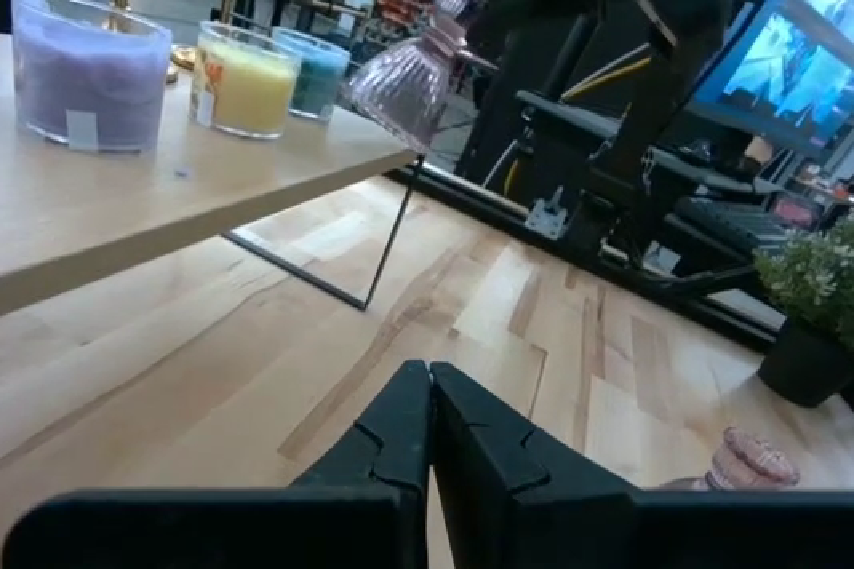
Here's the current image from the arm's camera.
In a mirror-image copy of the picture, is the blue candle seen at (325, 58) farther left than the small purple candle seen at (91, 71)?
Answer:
yes
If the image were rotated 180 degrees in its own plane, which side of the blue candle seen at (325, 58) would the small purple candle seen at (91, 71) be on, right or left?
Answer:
right
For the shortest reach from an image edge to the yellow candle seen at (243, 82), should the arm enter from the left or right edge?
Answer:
left
